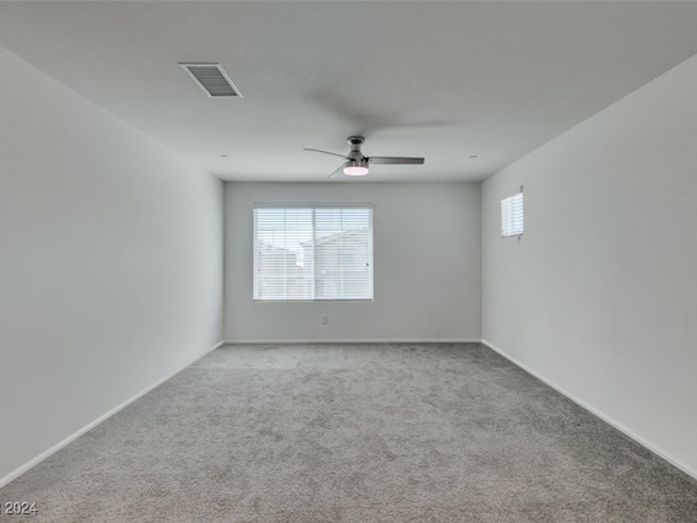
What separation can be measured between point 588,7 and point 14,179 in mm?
3236

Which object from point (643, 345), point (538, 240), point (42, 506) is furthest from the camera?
point (538, 240)

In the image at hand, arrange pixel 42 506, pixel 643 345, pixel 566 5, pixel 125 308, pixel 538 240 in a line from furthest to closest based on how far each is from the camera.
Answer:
pixel 538 240 → pixel 125 308 → pixel 643 345 → pixel 42 506 → pixel 566 5

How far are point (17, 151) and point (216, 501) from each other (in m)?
2.34

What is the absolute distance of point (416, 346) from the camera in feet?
18.5

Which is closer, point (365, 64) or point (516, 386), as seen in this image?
point (365, 64)

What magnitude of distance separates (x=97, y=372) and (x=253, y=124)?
238cm

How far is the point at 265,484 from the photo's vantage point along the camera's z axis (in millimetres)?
2245

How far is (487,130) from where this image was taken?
11.6 ft

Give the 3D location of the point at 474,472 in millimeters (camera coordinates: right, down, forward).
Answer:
(766, 1277, 2313)

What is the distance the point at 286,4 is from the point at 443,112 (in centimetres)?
168

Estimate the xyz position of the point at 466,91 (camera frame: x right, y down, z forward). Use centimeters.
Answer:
(84, -120, 270)

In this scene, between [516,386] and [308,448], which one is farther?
[516,386]

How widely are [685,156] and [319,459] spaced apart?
2.95m

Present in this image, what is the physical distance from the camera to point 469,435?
280 centimetres

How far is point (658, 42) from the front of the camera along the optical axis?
2.05m

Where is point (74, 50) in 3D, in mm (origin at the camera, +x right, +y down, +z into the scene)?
(-1560, -1200, 2253)

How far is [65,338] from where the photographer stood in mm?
2765

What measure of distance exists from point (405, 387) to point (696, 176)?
9.33 feet

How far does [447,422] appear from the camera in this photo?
3012 mm

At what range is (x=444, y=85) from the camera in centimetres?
261

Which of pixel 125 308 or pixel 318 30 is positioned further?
pixel 125 308

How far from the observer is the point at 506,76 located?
8.10 ft
